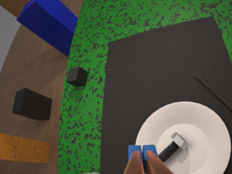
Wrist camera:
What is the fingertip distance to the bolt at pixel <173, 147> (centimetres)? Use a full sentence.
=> The straight-line distance between the gripper tips and the bolt at pixel <173, 147> is 16.9 cm.
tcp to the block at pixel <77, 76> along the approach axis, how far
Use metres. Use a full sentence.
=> The axial distance from the jaws to the block at pixel <77, 76> is 0.308 m.
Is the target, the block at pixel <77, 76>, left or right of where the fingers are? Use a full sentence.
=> To line up with the block at pixel <77, 76>, the gripper must shift left.
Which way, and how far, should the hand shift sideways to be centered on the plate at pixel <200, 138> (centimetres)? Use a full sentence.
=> Measured left/right from the fingertips, the plate at pixel <200, 138> sits 12.3 cm right.
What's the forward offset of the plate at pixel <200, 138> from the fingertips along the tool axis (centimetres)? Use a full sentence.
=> The forward distance from the fingertips along the approach axis to the plate at pixel <200, 138> is 13.6 cm.
